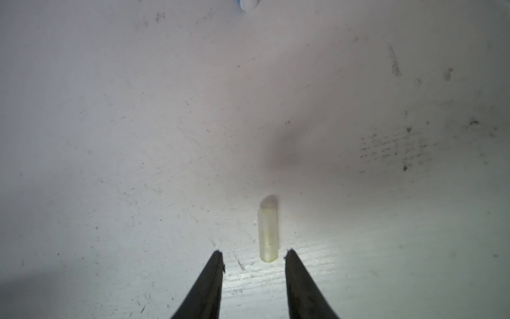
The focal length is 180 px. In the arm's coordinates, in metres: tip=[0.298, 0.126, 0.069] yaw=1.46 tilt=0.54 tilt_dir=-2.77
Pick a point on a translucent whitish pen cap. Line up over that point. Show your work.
Translucent whitish pen cap: at (268, 216)
Where the gripper would land: (269, 222)
Gap right in the image ~ -0.002 m
Gap up in the image ~ 0.005 m
Image right, in the arm's axes = (cos(yaw), sin(yaw)) = (cos(1.46), sin(1.46)) = (0.111, 0.994)
Image up, in the arm's axes = (-sin(yaw), cos(yaw)) = (-0.994, 0.111)
Move = gap right * image right + gap up * image up = -0.002 * (0.111, 0.994) + 0.005 * (-0.994, 0.111) = (-0.005, -0.001) m
Target = tip + move = (0.298, 0.126) + (-0.005, -0.001) = (0.293, 0.125) m
Length of the move = sqrt((-0.005)**2 + (-0.001)**2) = 0.005 m
Already lined up (within 0.02 m)? 0.005 < 0.02, so yes
